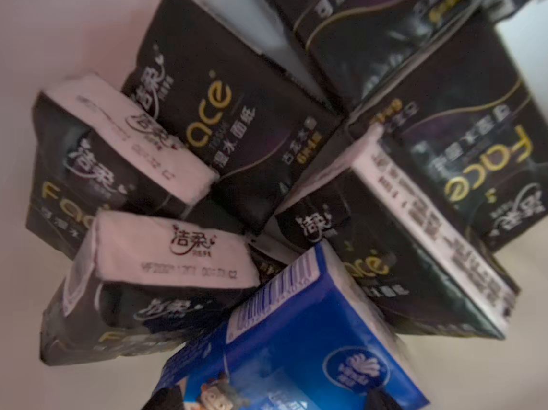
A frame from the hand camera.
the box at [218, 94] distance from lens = 96 mm
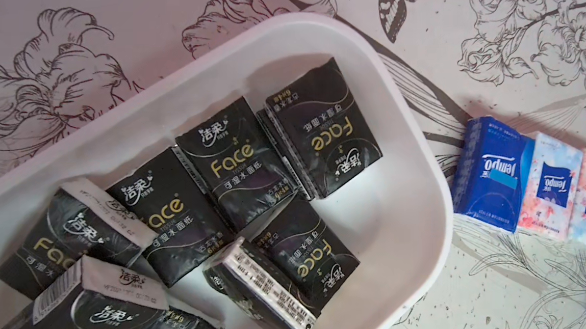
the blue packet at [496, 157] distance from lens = 252 mm
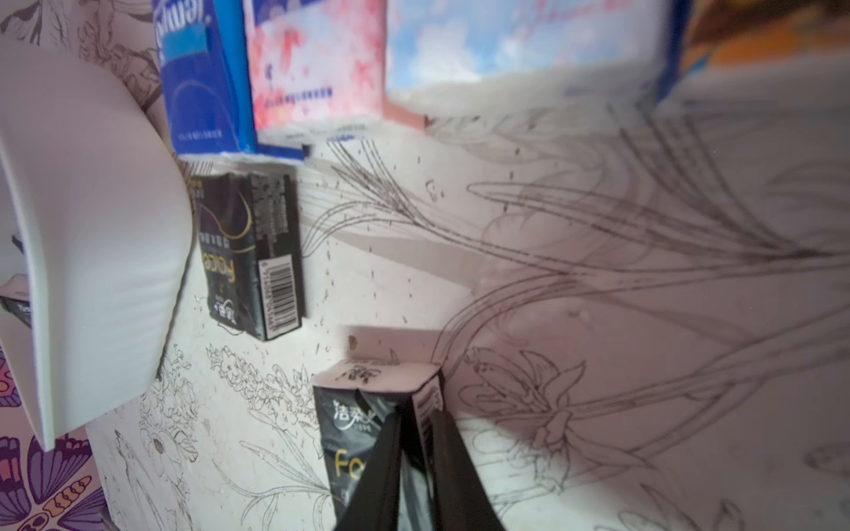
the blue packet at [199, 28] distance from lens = 96 mm
